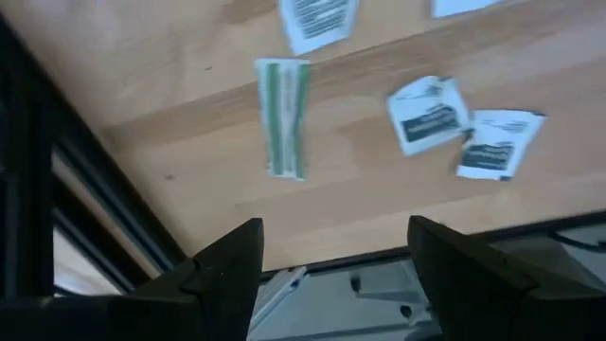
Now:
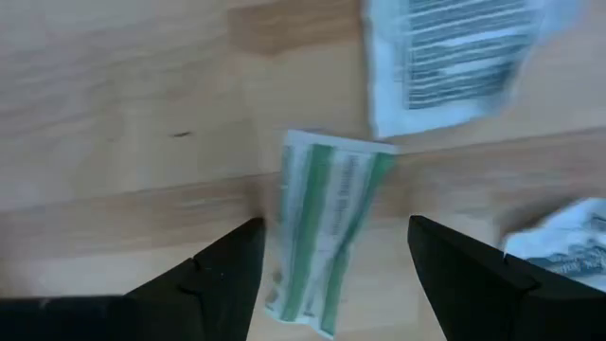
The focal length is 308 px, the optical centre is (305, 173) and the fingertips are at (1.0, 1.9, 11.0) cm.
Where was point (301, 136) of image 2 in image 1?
[262, 61]
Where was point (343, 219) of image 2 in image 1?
[294, 104]
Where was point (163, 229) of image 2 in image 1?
[210, 120]
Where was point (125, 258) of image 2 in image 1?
[193, 140]
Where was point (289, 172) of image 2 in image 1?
[260, 81]
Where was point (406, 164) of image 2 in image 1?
[317, 69]
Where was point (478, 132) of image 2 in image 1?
[349, 46]
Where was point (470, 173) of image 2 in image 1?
[353, 70]
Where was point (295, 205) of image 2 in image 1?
[267, 98]
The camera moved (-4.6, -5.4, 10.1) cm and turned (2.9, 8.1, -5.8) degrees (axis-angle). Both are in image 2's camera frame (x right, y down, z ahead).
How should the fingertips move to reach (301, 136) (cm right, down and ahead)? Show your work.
Same point in image 1: (262, 61)
Lens distortion: small
With the camera's turn undone = (262, 61) rotated by (-2.9, -8.1, 5.8) degrees = (229, 70)
Disparity in x = 229 - 301 = -72 px
Pixels from centre = 229 - 305 = -76 px
Depth = (focal length · move right - pixels from centre · move ahead) / disparity = (308 · (-4.6) - (-76) · 10.1) / (-72) = (-1416.8 - (-767.6)) / (-72) = -649.2 / (-72) = 9.0 cm
Right of the camera = (x - centre x) · depth / focal length = (301 - 305) · 9.0 / 308 = -0.1 cm
Down from the camera = (y - centre y) · depth / focal length = (136 - 173) · 9.0 / 308 = -1.1 cm
From the fingertips = (right, down, depth) - fingertips = (-0.1, -1.1, 9.0) - (1.0, 1.9, 11.0) = (-1.1, -3.0, -2.0) cm
Between the fingers? no
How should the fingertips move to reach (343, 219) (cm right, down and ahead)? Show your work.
Same point in image 1: (294, 104)
Lens distortion: small
With the camera's turn undone = (294, 104) rotated by (-2.9, -8.1, 5.8) degrees = (257, 116)
Disparity in y = 116 - 219 = -103 px
Pixels from centre = 116 - 173 = -57 px
Depth = (focal length · move down - pixels from centre · move ahead) / disparity = (308 · (-5.4) - (-57) · 10.1) / (-103) = (-1663.2 - (-575.7)) / (-103) = -1087.5 / (-103) = 10.6 cm
Right of the camera = (x - centre x) · depth / focal length = (343 - 305) · 10.6 / 308 = 1.3 cm
Down from the camera = (y - centre y) · depth / focal length = (219 - 173) · 10.6 / 308 = 1.6 cm
From the fingertips = (right, down, depth) - fingertips = (1.3, 1.6, 10.6) - (1.0, 1.9, 11.0) = (0.3, -0.3, -0.4) cm
Between the fingers? yes
